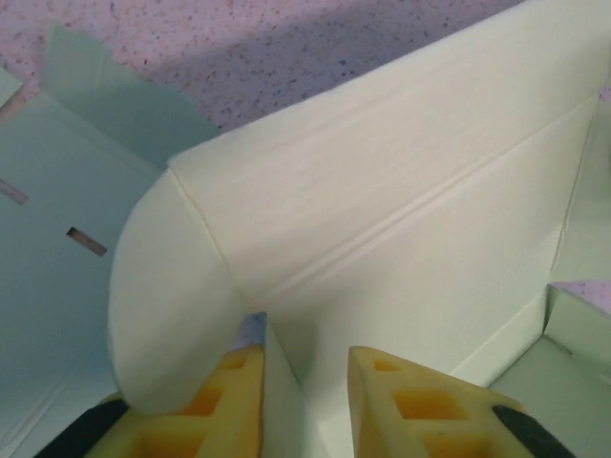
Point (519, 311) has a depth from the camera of 17.8 cm.
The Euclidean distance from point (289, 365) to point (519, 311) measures 13.2 cm.
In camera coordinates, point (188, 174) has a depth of 6.7 cm.
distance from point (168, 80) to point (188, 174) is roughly 16.8 cm
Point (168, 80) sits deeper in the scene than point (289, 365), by 10.6 cm.
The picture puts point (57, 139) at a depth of 18.5 cm.
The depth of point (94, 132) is 19.0 cm.
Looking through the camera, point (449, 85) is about 9.8 cm away.
